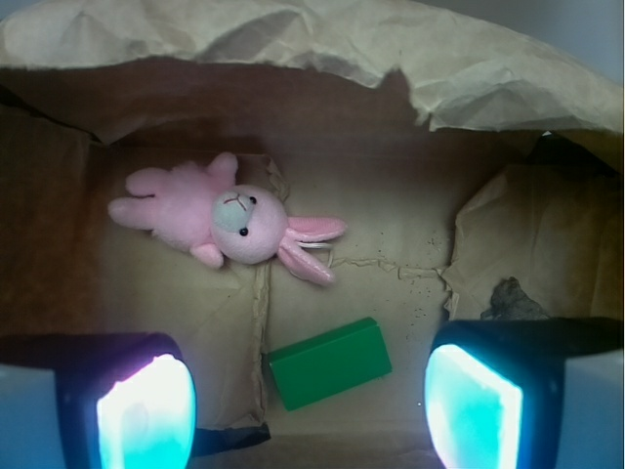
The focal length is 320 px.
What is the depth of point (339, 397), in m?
0.180
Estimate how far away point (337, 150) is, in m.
0.177
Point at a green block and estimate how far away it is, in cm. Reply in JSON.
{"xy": [346, 357], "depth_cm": 16.9}
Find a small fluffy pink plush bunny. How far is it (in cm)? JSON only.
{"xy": [191, 205], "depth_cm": 15.0}
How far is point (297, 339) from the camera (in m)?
0.181
